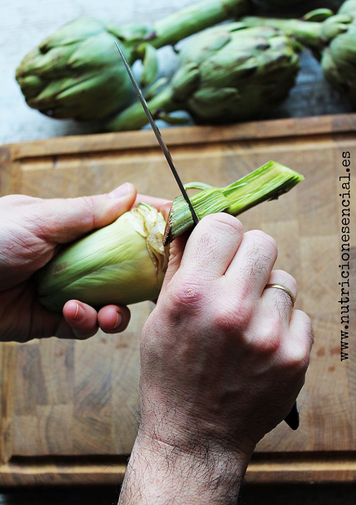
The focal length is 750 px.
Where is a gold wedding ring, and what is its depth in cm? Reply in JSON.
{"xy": [283, 289], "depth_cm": 44.3}
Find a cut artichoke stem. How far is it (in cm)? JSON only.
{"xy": [232, 197], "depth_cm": 50.0}
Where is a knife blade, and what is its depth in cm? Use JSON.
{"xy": [159, 135], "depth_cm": 44.9}
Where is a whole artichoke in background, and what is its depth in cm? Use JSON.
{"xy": [224, 77], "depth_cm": 58.4}
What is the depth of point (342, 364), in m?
0.559
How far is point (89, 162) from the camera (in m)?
0.626
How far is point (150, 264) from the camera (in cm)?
50.4
